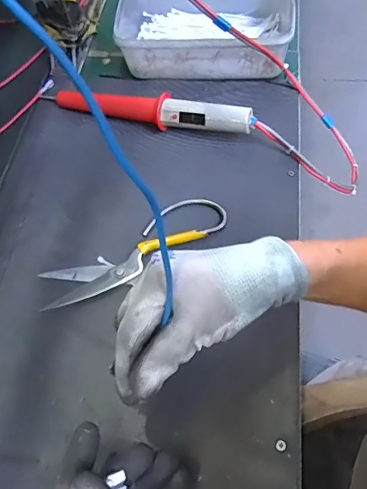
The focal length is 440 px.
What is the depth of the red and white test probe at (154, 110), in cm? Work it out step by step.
Edges: (62, 107), (254, 115)
True size ≈ 23.2 cm
Size in the image = sqrt((254 - 62)^2 + (115 - 107)^2) = 192 px
Depth = focal length * true size / size in the image = 440 * 23.2 / 192 = 53.2 cm
